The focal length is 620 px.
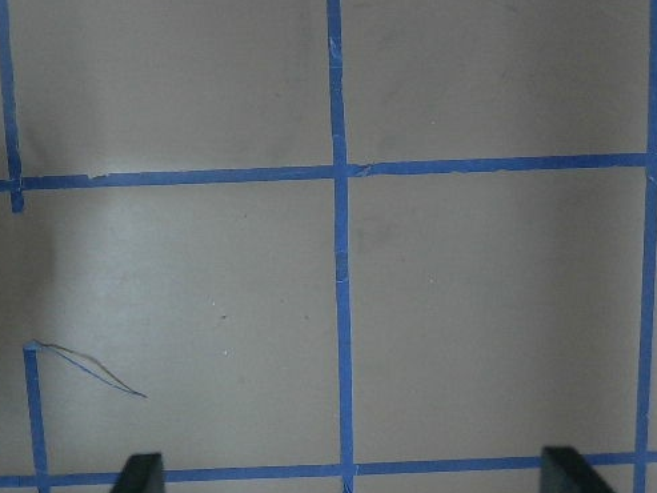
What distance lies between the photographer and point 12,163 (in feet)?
1.494

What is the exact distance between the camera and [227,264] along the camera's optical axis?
47.4 centimetres

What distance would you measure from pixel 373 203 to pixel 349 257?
46mm

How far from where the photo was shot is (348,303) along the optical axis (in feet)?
1.585

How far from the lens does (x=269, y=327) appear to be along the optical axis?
48.3cm

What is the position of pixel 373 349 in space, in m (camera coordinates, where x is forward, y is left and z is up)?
(0.489, -0.035, -0.081)

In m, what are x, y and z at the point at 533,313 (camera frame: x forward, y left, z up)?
(0.491, -0.160, -0.052)

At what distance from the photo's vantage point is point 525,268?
0.486m

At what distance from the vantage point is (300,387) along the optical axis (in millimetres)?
491

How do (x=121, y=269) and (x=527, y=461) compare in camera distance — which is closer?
(x=121, y=269)

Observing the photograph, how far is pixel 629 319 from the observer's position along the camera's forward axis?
49.6 centimetres

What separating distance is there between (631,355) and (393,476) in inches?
8.31

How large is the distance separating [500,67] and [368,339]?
0.228 m

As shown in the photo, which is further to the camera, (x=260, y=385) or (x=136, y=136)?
(x=260, y=385)

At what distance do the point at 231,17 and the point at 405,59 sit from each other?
13.2cm

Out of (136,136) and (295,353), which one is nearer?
(136,136)

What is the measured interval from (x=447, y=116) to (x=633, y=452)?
31.0 cm

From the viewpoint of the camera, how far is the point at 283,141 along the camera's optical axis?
1.521ft

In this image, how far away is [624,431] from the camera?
0.508m

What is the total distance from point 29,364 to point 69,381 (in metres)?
0.034

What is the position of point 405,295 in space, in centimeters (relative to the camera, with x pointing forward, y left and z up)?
(48.5, -6.0, -3.8)
